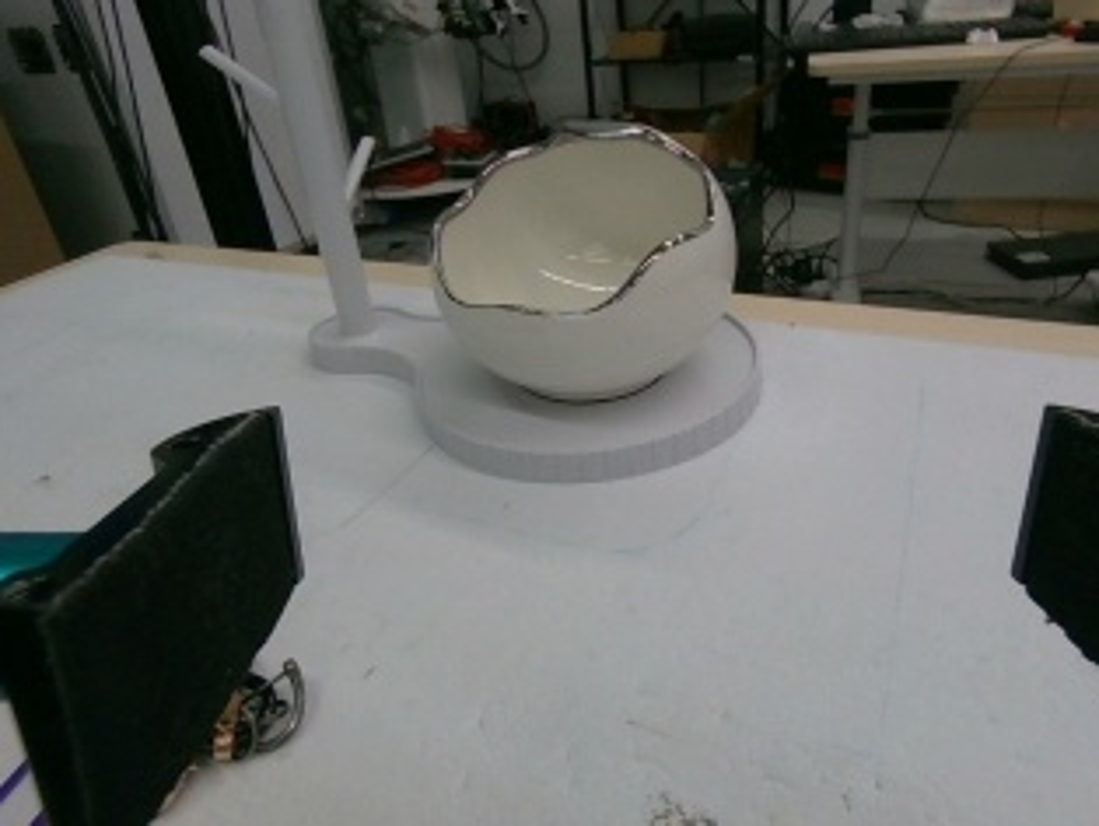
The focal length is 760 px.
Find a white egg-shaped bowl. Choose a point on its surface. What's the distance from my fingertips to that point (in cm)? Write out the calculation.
Where the fingertips would meet: at (634, 448), depth ~ 11.2 cm
White egg-shaped bowl: at (586, 253), depth ~ 38.8 cm
Forward = object depth - fingertip depth = 38.8 - 11.2 = 27.6 cm
Right of the fingertips ~ -0.3 cm
Down from the fingertips ~ -8.3 cm
Straight-line distance = sqrt(forward**2 + right**2 + down**2) = sqrt(27.6**2 + (-0.3)**2 + (-8.3)**2) = 28.8 cm
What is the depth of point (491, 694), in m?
0.229
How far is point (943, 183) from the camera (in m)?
1.725
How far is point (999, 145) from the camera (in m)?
1.655
